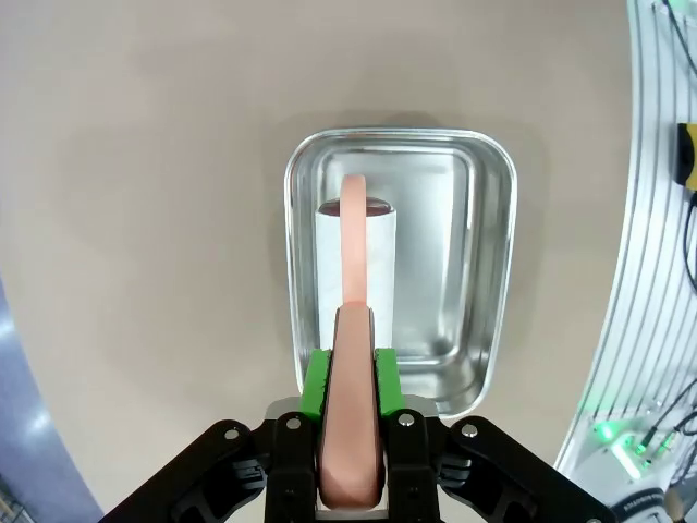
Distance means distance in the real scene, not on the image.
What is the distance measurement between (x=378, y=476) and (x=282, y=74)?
23.9cm

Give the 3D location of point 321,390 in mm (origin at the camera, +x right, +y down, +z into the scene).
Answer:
(-8, 40, 124)

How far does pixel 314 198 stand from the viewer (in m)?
0.25

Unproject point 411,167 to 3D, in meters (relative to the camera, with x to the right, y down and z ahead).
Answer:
(0.042, -0.066, 0.253)

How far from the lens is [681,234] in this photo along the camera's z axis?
0.39 metres

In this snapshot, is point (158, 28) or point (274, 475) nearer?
point (274, 475)

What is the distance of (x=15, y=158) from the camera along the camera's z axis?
0.877 ft

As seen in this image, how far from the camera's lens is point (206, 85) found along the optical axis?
24.4 cm

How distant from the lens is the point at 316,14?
0.22m

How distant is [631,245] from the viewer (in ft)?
1.32

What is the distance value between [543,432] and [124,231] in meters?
0.41

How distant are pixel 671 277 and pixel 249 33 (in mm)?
562

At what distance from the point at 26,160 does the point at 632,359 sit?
0.76 m

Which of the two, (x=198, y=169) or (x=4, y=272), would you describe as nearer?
(x=198, y=169)

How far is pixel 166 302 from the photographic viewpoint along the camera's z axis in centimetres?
30.1

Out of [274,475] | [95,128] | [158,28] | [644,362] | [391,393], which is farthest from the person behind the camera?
[644,362]

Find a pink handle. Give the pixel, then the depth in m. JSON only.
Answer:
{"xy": [355, 359], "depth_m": 0.137}

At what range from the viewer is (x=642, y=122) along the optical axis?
353mm
